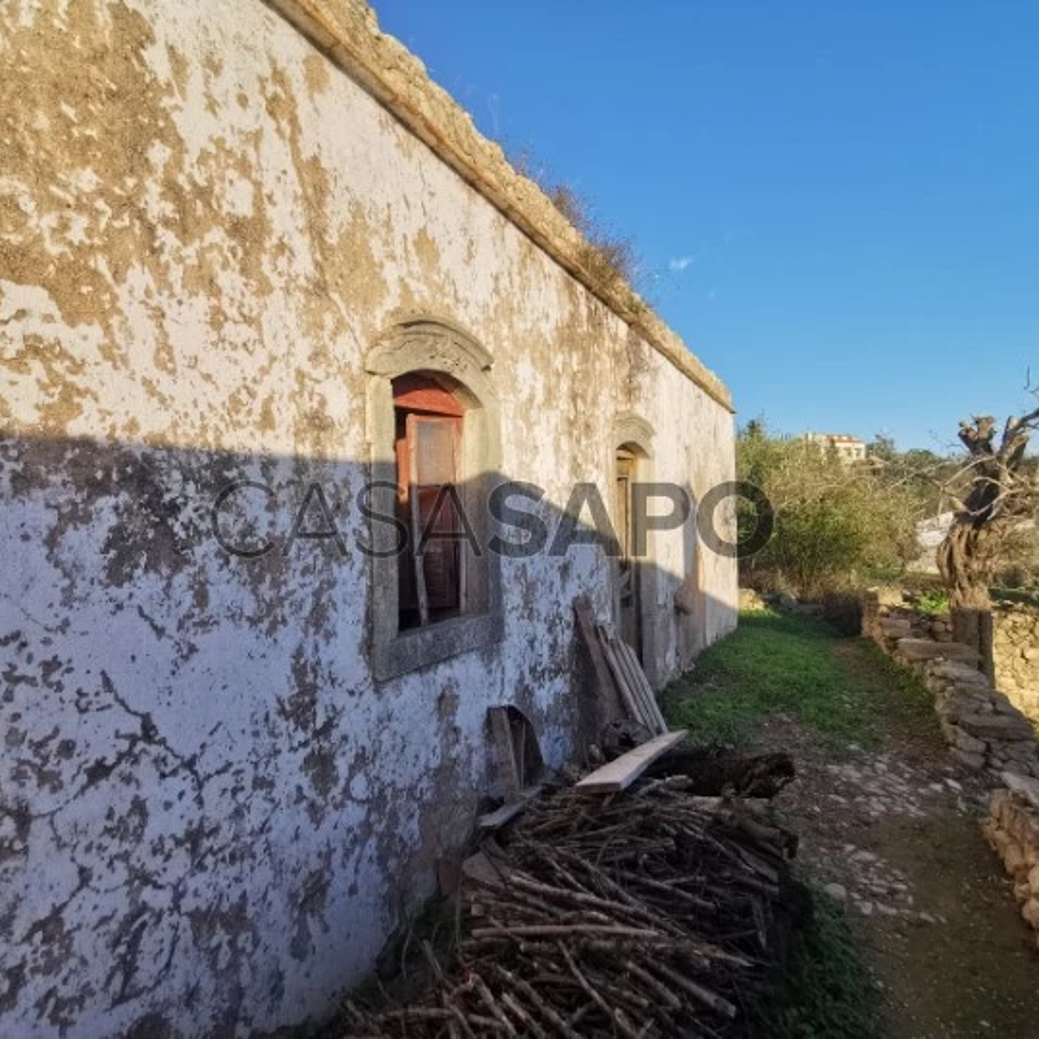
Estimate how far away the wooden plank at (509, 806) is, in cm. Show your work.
Edges: (477, 828), (541, 789)
True span ≈ 43.2 cm
Span in the image = √((541 - 477)² + (828 - 789)²) = 75 px
Focal length ≈ 620 px
Distance from the camera = focal length · true span / span in the image = 620 · 43.2 / 75 = 357.1 cm
